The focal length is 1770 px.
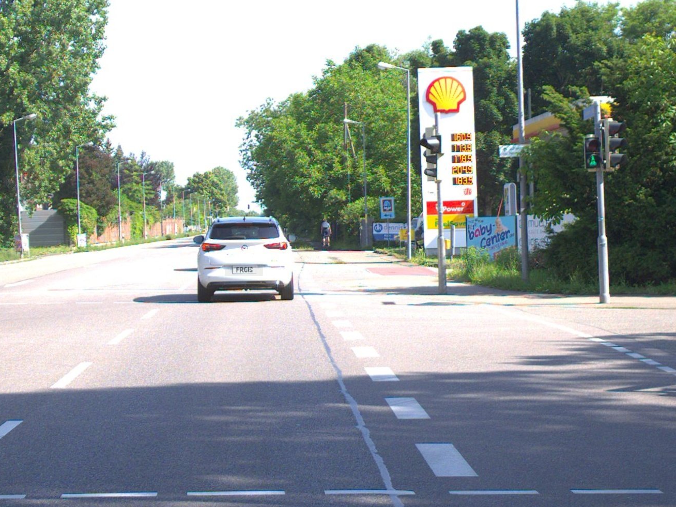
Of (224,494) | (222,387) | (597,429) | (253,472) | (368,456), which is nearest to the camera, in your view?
(224,494)

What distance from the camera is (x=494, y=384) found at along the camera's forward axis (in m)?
16.4

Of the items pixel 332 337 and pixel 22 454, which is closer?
pixel 22 454

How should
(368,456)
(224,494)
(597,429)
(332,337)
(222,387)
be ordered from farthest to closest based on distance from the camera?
(332,337)
(222,387)
(597,429)
(368,456)
(224,494)

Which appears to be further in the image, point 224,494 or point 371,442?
point 371,442

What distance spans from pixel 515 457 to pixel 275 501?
236 centimetres

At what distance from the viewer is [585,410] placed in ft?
46.8

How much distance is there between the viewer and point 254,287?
107 feet

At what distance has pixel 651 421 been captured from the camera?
13.6 metres

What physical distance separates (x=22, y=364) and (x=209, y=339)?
3924 millimetres

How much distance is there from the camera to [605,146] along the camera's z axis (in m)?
30.4

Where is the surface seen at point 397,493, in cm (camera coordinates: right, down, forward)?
(34, 136, 1011)

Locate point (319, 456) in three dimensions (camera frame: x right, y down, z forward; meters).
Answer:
(-0.12, 1.32, 11.62)

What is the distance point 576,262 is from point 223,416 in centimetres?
2454

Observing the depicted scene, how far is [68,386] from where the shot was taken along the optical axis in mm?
16684

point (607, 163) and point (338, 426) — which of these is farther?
point (607, 163)

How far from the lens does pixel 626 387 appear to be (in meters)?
16.0

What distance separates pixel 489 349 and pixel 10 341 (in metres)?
6.65

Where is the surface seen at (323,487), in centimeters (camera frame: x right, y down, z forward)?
(-8, 134, 1021)

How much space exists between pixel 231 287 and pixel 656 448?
20864mm

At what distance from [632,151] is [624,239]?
6659 mm

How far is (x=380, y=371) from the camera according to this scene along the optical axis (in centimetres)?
1782

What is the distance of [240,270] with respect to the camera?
32447mm
